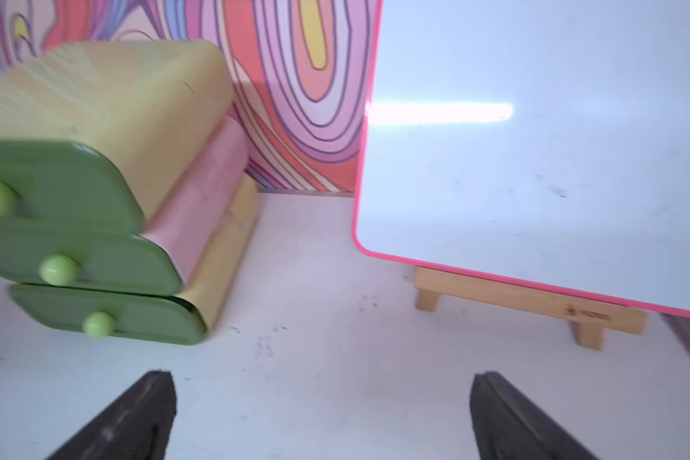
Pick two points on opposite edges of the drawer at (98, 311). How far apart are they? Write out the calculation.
True span ~ 19.7 cm
Endpoints: (15, 301), (203, 324)
Apparent span = sqrt((203 - 15)**2 + (324 - 301)**2) = 189 px
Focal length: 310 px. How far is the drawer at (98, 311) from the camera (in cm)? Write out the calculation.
Depth = focal length * true span / apparent span = 310 * 19.7 / 189 = 32.3 cm
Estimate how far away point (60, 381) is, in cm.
30.8
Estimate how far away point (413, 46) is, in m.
0.31
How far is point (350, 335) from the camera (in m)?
0.33
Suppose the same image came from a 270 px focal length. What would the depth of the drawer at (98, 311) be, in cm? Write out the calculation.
Depth = focal length * true span / apparent span = 270 * 19.7 / 189 = 28.1 cm
